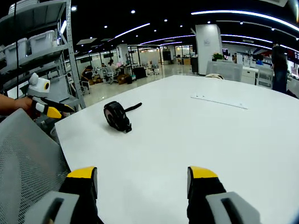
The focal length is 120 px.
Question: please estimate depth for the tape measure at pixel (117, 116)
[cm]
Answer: ~35.3 centimeters

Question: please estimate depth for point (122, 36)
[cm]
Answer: ~512.4 centimeters

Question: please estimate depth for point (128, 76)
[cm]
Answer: ~468.2 centimeters

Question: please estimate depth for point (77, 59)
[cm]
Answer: ~479.9 centimeters

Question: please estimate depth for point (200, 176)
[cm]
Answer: ~11.5 centimeters

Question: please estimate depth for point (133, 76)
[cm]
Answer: ~475.8 centimeters

